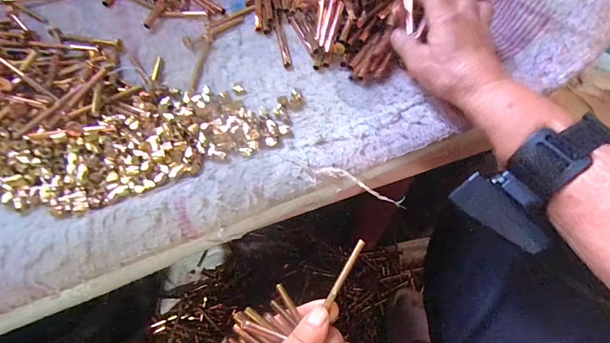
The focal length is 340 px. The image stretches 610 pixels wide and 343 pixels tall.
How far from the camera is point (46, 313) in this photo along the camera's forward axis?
232 mm

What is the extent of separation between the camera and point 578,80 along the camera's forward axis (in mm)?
362

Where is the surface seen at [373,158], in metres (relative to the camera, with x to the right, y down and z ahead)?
(0.056, -0.011, 0.277)

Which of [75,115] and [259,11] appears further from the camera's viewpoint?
[259,11]

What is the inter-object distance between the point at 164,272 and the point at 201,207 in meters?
0.513

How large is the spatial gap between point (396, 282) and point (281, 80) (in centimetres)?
50.5

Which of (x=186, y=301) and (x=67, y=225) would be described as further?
(x=186, y=301)

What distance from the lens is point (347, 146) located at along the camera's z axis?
0.280 m

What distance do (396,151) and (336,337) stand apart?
0.492ft

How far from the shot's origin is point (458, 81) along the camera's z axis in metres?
0.261

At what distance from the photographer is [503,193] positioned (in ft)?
0.812

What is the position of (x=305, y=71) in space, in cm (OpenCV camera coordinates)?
(0.1, -9.8, 33.4)

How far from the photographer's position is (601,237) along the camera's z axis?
0.200 m

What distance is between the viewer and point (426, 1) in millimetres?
310

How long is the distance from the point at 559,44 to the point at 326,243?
0.514 m

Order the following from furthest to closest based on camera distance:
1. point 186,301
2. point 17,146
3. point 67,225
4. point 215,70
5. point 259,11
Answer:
point 186,301, point 259,11, point 215,70, point 17,146, point 67,225

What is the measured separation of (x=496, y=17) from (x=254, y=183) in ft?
1.007

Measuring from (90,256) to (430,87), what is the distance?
0.290m

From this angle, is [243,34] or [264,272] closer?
[243,34]

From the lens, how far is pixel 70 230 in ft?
0.783

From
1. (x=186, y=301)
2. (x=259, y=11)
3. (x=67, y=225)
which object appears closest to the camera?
(x=67, y=225)

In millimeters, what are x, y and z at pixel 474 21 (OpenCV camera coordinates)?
(143, -126, 284)

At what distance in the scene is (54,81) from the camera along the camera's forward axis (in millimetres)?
303
